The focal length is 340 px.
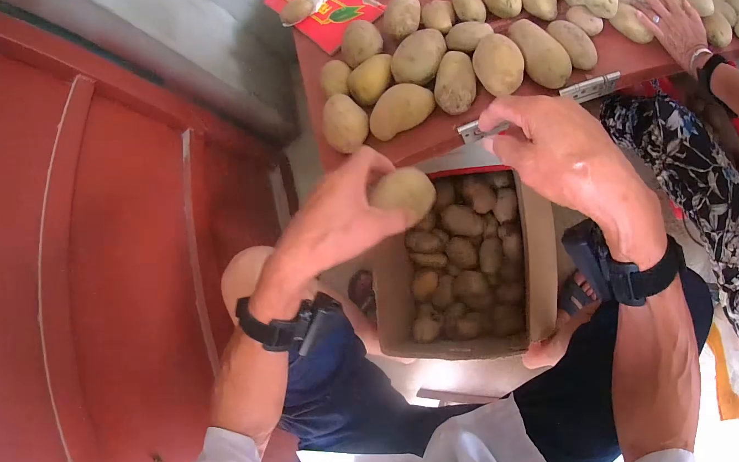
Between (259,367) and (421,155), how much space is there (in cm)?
33.6

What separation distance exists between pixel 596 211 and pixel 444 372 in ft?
2.147

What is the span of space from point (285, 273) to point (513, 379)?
2.007 feet

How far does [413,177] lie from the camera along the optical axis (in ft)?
1.149

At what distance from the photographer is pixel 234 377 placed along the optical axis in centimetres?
29.2

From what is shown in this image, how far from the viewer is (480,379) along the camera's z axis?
695 millimetres

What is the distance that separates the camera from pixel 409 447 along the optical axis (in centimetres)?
46.6

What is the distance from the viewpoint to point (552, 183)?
20.7 cm

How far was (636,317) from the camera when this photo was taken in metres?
0.187

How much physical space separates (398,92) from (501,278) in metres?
0.447

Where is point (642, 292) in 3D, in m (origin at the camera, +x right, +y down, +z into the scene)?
(0.187, 0.037, 0.175)

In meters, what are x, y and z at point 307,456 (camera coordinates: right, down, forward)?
(-0.094, 0.320, 0.403)

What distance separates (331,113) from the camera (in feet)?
1.451

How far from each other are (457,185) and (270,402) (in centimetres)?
59.0

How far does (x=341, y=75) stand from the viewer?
0.474 meters

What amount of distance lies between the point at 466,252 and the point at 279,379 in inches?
19.99

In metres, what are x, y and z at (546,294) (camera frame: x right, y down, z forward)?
(0.301, 0.104, 0.515)

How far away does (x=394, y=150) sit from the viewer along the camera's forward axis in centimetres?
45.7
